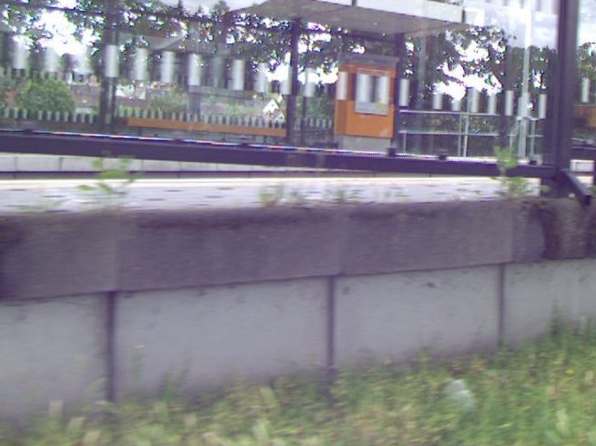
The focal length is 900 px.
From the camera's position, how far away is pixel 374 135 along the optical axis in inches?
699

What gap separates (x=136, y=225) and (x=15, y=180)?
5.88 feet

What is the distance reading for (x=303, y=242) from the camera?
460 cm

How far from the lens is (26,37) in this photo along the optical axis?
4.13m

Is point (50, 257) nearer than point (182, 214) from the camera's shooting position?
Yes

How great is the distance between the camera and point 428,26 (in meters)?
14.2

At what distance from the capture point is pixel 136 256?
4.20 m

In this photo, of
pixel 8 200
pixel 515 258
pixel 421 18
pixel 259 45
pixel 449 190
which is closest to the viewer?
pixel 8 200

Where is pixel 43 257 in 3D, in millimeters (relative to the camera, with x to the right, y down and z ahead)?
(-1101, 137, 3974)

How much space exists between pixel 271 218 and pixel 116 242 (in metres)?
0.79

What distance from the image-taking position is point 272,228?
453cm

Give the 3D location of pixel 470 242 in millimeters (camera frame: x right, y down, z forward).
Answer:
(994, 101, 5134)

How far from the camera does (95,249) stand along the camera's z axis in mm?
4110

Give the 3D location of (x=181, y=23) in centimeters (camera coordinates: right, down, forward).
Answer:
(-588, -978, 4507)

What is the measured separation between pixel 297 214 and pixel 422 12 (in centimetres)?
1052

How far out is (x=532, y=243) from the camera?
17.5 feet

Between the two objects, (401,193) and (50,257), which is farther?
(401,193)

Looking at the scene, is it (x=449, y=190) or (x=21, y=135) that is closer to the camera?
(x=21, y=135)

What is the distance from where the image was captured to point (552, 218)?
17.9ft

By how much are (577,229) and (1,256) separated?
11.4 feet

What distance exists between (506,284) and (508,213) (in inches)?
18.0

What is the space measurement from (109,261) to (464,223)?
2.06 m

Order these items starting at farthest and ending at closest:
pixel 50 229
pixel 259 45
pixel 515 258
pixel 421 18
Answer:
1. pixel 259 45
2. pixel 421 18
3. pixel 515 258
4. pixel 50 229
